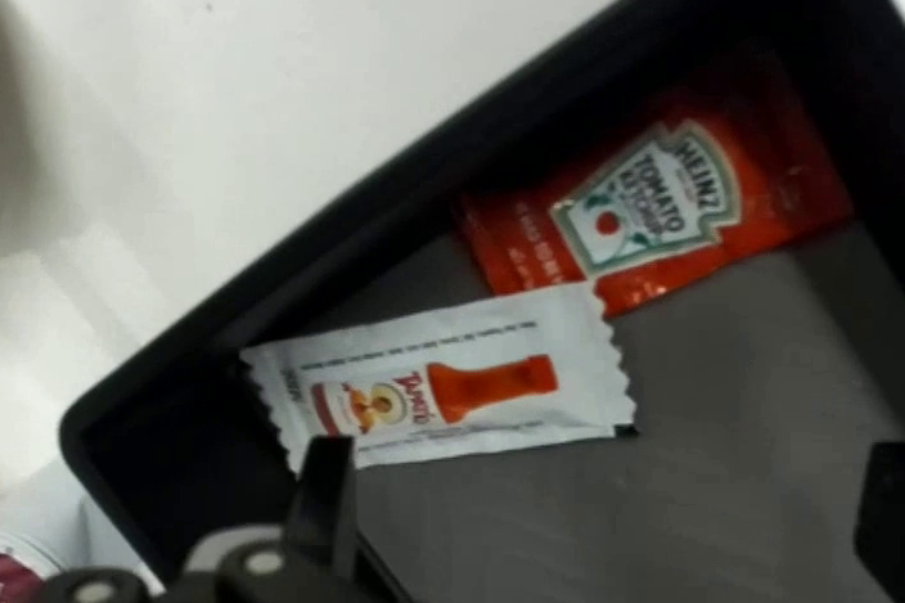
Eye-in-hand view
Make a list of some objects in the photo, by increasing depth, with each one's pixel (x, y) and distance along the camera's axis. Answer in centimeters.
1. red ketchup packet: [725, 165]; 18.1 cm
2. white hot sauce packet: [539, 367]; 20.6 cm

